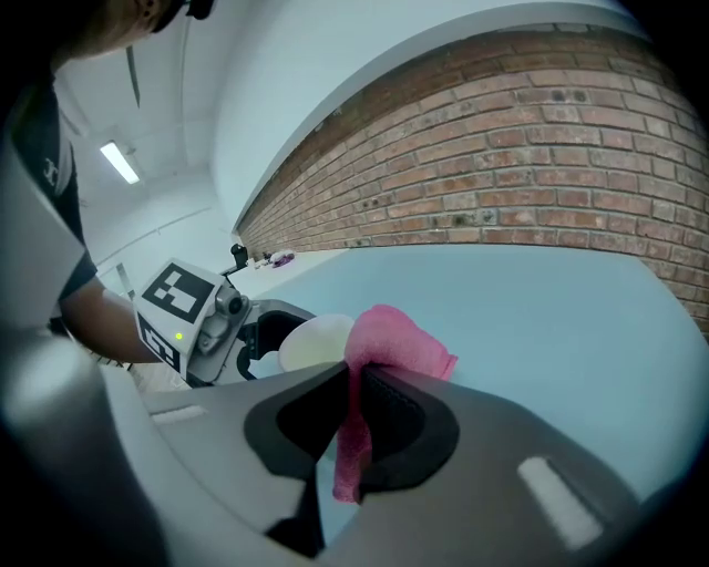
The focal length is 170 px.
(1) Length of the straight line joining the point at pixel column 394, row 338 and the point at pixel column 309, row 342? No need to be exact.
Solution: 9 centimeters
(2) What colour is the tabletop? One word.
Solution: Blue
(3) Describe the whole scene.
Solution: A wide-angle view shows dark gripper jaws holding a piece of fabric above a table, while a second gripper with black-and-white markers holds a pale, rounded object. A person stands at the left, and a brick wall runs behind the table. A ceiling light glows in the white room.
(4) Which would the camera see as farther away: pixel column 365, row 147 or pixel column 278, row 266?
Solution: pixel column 278, row 266
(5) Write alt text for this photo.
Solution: Gripper jaws hold a soft item beside a pale round object over a table, with another gripper nearby.
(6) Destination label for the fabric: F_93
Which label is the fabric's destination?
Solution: F_93
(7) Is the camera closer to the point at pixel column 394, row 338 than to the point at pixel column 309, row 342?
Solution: yep
